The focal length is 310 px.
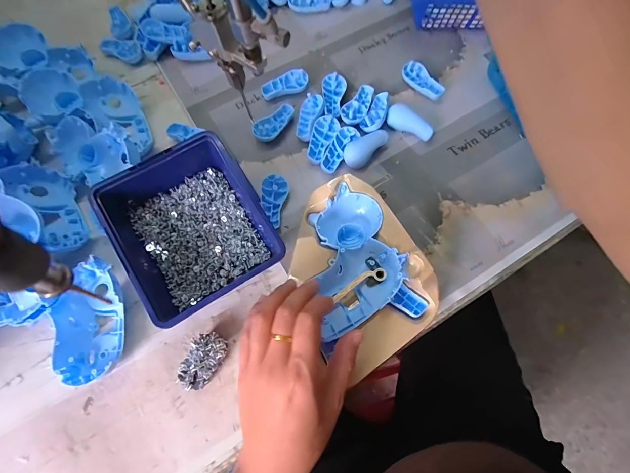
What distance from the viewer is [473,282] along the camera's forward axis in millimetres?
356

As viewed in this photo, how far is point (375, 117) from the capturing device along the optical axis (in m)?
0.423

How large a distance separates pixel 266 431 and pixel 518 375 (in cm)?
41.8

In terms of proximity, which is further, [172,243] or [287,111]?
[287,111]

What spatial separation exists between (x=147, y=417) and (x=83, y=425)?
64 millimetres

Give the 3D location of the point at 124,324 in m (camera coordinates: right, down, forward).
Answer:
(-0.204, 0.095, 0.331)

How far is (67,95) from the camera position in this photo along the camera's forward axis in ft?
1.310

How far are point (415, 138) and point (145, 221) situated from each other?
0.356 metres

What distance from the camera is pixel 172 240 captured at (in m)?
0.350

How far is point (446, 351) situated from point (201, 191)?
1.444ft

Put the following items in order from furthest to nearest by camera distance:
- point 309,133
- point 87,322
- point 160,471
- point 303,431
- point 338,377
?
point 309,133
point 87,322
point 160,471
point 338,377
point 303,431

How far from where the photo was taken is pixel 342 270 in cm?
32.7

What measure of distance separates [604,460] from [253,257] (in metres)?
1.155

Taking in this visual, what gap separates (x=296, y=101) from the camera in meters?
0.452

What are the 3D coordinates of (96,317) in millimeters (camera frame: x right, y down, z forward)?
(-241, 89, 342)

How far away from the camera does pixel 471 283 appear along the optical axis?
0.356m

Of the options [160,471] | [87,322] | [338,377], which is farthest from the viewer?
[87,322]

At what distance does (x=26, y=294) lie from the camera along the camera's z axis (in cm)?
32.4

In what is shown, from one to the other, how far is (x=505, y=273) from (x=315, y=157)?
0.271 m

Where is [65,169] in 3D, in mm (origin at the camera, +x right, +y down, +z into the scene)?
(-315, -85, 391)

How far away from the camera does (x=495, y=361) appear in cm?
47.1
